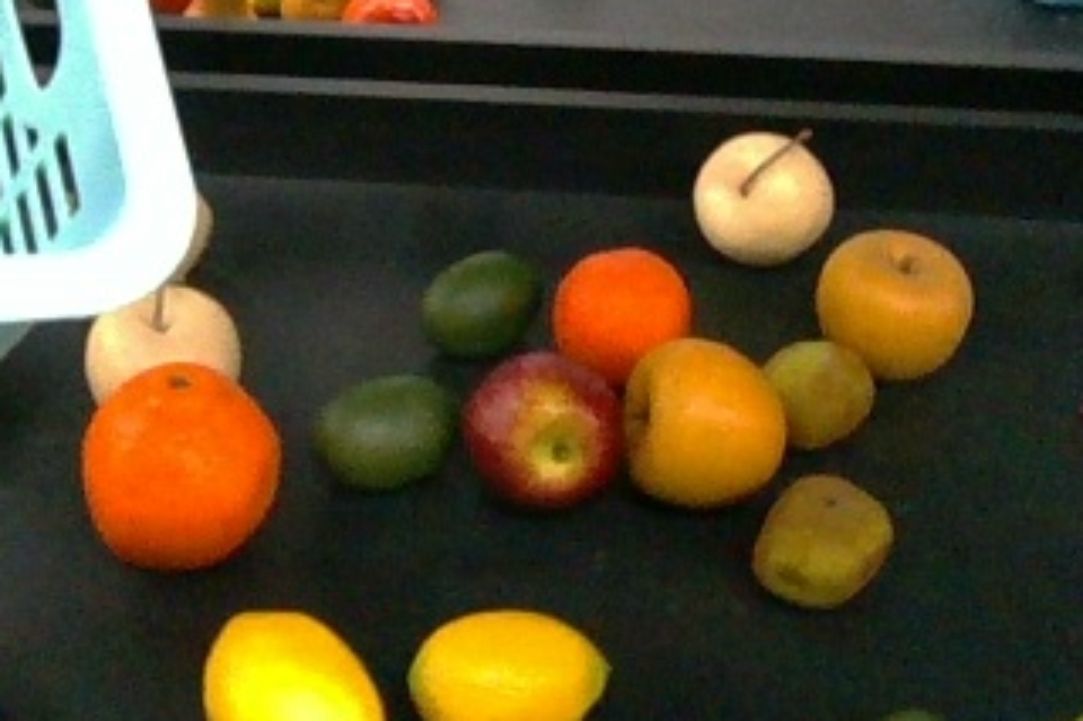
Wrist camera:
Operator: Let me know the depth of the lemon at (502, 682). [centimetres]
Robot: 55.6 centimetres
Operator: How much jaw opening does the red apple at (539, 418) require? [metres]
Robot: 0.080 metres
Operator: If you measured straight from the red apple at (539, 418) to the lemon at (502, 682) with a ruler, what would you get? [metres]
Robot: 0.150 metres
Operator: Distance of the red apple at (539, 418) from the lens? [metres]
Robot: 0.671 metres
